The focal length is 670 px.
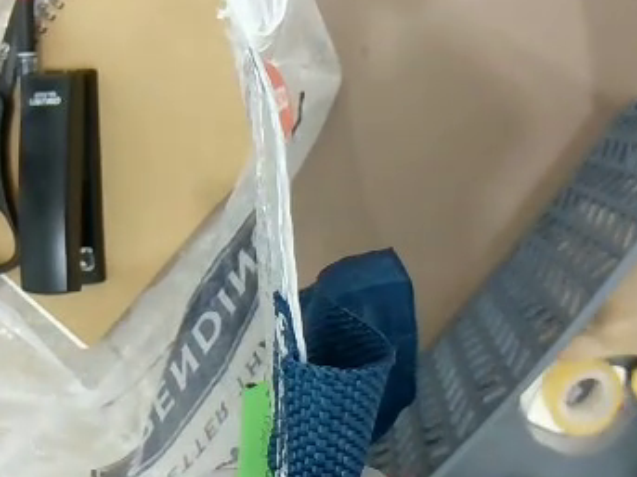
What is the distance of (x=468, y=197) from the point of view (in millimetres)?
362

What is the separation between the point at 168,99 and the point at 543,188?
20.6 centimetres

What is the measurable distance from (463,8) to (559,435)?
0.255m

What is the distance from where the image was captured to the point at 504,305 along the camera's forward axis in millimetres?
332

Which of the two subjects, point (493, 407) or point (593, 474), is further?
point (593, 474)

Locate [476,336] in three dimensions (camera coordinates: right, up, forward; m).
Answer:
(0.081, -0.049, 0.336)

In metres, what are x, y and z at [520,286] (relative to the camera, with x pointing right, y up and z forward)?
(0.102, -0.023, 0.329)

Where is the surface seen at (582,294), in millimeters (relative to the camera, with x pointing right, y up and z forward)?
(111, -22, 267)

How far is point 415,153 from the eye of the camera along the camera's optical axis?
1.171 ft

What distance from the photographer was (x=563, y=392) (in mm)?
380

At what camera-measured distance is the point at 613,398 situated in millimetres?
384

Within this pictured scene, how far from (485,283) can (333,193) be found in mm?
98

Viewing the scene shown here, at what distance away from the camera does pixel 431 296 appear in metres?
0.370

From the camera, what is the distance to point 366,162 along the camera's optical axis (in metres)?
0.357

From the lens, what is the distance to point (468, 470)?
0.389 m

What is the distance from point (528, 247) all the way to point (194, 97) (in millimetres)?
189

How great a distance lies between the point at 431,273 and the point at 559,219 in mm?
76

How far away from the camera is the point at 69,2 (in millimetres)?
297

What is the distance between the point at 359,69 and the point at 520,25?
0.094m
